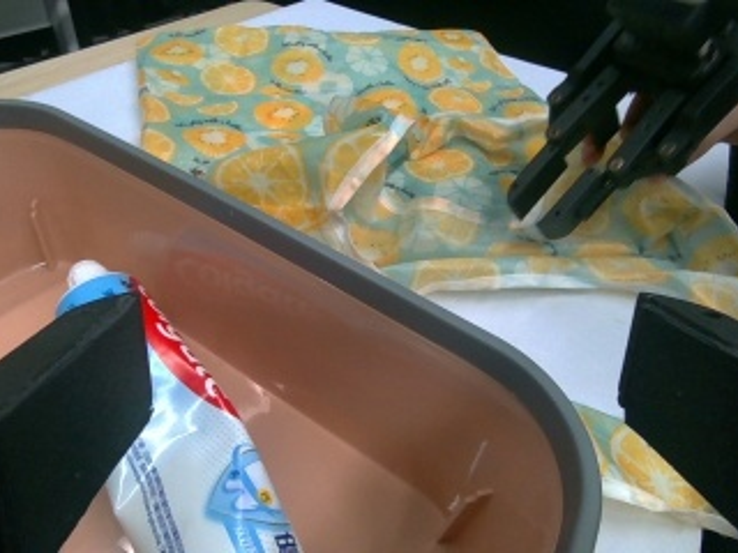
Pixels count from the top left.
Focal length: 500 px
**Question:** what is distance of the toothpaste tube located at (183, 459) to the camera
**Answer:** 15.8 cm from the camera.

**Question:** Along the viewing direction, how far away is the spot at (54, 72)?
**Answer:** Roughly 44.2 cm from the viewpoint.

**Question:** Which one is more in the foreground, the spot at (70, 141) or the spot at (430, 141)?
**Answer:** It looks like the spot at (70, 141) is nearer.

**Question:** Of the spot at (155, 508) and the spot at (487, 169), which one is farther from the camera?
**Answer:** The spot at (487, 169) is farther.

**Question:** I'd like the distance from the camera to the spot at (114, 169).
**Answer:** Roughly 19.8 cm from the viewpoint.

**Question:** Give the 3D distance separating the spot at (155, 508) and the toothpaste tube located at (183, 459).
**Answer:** approx 1.6 cm

